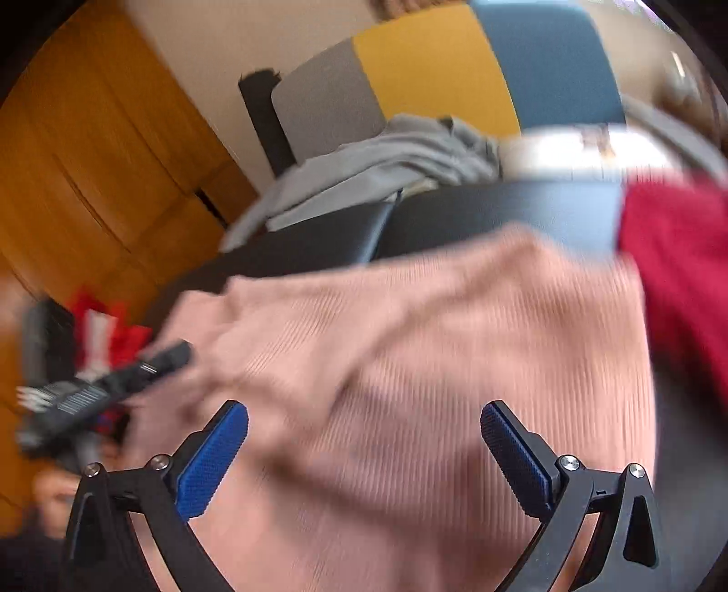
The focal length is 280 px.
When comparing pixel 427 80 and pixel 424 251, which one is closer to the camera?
pixel 424 251

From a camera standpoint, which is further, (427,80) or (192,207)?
(192,207)

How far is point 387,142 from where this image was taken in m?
0.599

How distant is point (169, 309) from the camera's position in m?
0.532

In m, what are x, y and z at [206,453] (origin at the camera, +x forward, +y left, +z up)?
(0.072, 0.050, -0.043)

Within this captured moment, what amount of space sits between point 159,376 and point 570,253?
1.090 ft

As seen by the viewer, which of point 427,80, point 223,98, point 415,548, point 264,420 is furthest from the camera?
point 223,98

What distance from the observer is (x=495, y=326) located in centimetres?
14.7

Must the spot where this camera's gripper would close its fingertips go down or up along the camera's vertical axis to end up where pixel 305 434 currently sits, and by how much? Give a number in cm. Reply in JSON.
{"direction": "down", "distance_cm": 3.3}

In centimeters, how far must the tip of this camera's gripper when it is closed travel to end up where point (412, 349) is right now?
4.7

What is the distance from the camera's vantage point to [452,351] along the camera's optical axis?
14.9 cm

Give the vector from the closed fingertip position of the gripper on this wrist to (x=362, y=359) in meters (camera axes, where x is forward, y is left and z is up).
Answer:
(0.042, 0.002, 0.012)

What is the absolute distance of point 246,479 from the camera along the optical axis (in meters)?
0.152

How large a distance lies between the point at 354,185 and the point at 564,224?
0.501 metres

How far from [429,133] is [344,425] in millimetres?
686

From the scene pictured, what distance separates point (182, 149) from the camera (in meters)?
0.949

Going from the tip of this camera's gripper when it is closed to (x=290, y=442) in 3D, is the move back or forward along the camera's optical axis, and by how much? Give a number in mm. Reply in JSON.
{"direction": "forward", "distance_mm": 29}

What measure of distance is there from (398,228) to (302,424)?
22.3cm

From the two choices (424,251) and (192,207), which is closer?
(424,251)

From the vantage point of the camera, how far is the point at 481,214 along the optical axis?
0.811ft

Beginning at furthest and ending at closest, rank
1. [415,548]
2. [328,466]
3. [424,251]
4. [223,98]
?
[223,98] > [424,251] > [328,466] > [415,548]

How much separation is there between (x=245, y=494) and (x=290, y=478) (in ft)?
0.128

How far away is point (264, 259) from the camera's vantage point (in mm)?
408

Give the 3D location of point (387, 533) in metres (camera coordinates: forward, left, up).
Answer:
(0.103, -0.012, -0.100)

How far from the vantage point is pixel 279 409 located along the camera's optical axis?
175 mm

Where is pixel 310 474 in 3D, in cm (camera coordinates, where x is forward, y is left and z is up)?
(13.9, 2.9, -8.7)

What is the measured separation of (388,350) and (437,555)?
0.118 metres
